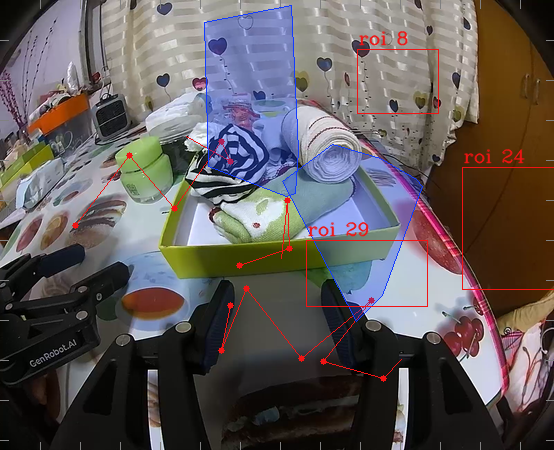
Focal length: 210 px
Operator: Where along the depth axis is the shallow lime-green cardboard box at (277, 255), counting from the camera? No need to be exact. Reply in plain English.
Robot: Its depth is about 119 mm.
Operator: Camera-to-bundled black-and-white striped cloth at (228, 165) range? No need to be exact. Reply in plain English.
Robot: Approximately 133 mm.
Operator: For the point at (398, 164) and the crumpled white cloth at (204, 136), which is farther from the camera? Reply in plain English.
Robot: The point at (398, 164) lies farther out.
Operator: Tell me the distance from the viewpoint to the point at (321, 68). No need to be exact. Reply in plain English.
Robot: Looks like 471 mm.
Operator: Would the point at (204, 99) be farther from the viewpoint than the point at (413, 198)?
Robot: yes
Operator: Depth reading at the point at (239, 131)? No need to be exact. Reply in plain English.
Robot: Close to 149 mm.
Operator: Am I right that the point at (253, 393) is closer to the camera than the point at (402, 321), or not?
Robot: yes
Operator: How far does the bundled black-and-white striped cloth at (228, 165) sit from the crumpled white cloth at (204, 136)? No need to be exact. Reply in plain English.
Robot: It's about 68 mm.
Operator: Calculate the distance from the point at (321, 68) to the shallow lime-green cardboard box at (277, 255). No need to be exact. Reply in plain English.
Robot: 616 mm or so.
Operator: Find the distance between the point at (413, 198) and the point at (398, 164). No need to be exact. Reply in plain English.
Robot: That's roughly 518 mm.
